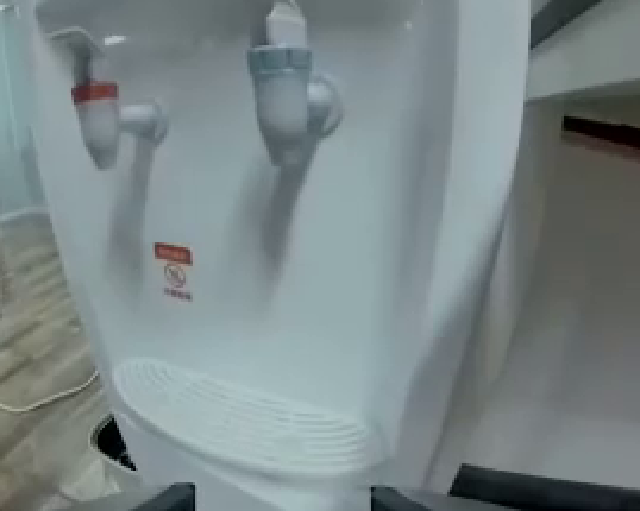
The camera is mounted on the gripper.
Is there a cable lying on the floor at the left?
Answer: yes, a white one
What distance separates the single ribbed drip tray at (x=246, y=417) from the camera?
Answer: 226 mm.
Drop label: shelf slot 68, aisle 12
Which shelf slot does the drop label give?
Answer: slot 68
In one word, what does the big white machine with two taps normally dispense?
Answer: water
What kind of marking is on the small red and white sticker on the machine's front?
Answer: a crossed-out circle symbol
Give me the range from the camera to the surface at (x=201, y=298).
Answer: 237 mm.
